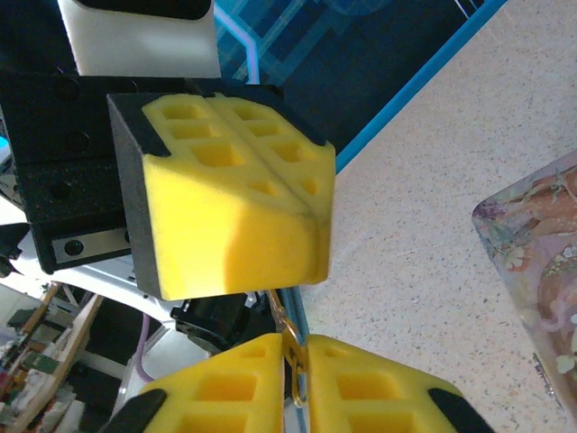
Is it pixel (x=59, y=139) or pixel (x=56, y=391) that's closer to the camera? pixel (x=59, y=139)
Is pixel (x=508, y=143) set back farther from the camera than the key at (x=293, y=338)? yes
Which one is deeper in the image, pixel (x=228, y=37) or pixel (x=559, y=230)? pixel (x=228, y=37)
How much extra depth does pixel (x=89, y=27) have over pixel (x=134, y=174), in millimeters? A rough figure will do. ~30 millimetres
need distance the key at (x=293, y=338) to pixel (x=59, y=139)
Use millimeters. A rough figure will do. ~89 millimetres
